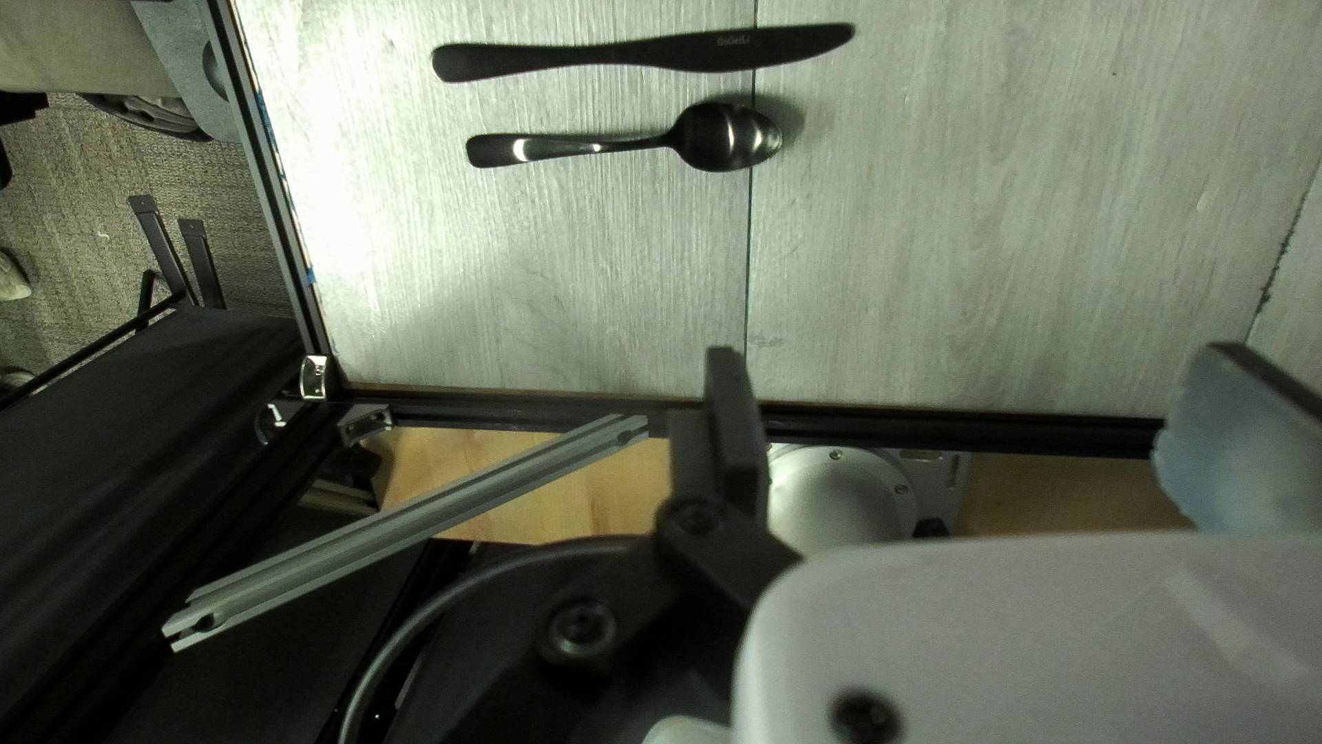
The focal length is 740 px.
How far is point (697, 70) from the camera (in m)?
0.42
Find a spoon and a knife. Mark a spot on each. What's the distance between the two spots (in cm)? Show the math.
Spoon: at (723, 135), depth: about 42.3 cm
Knife: at (746, 47), depth: about 41.3 cm
Gap in the image plane: about 4.7 cm
Depth gap = 42.3 - 41.3 = 1.0 cm
Straight-line distance = sqrt(gap in the image plane^2 + depth gap^2) = sqrt(4.7^2 + 1.0^2) = 4.8 cm
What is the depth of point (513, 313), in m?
0.52
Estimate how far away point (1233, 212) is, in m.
0.42
